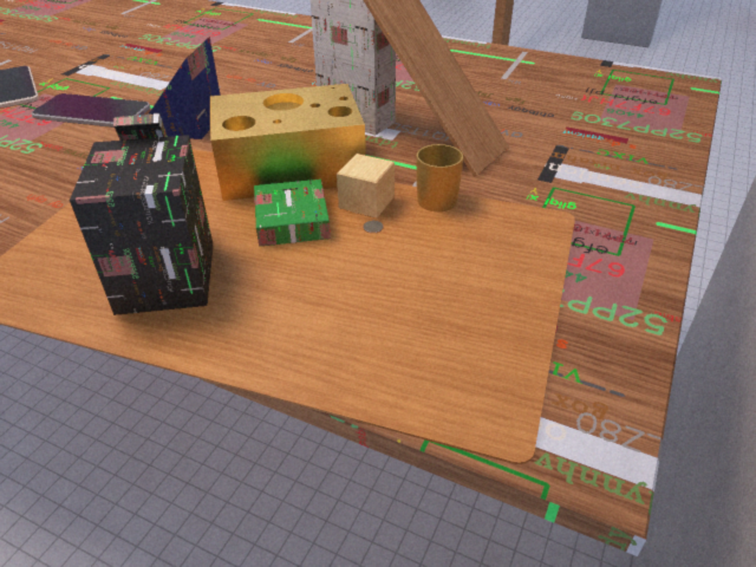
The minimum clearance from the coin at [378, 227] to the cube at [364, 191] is 0.6 cm.
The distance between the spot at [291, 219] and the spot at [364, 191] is 8.7 cm.
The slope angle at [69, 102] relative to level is 0 degrees.
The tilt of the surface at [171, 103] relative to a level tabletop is 90 degrees.
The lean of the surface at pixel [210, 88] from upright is 0 degrees.
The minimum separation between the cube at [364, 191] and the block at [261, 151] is 0.8 cm.
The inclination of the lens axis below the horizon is 40 degrees.
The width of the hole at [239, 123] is 3.8 cm.
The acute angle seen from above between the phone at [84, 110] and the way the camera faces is 76 degrees.
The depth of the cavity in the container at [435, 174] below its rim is 5.5 cm.
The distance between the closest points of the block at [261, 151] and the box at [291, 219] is 1.5 cm.
